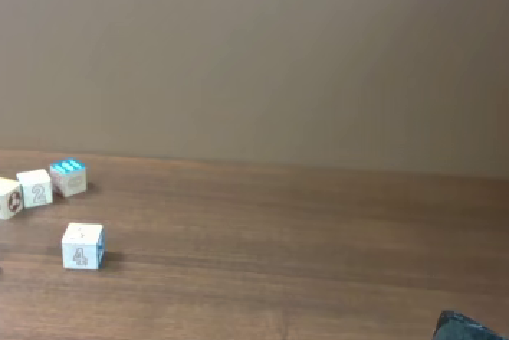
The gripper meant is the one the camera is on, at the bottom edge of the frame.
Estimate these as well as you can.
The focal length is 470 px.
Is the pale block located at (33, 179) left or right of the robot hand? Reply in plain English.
Compared with the jaws, the pale block located at (33, 179) is off to the left.
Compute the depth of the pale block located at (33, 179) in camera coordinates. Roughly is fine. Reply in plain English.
In camera coordinates, the pale block located at (33, 179) has a depth of 50 cm.
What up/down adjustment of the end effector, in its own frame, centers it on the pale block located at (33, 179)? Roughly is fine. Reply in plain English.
The up/down move of the end effector in its own frame that lines it up with the pale block located at (33, 179) is 15 cm down.
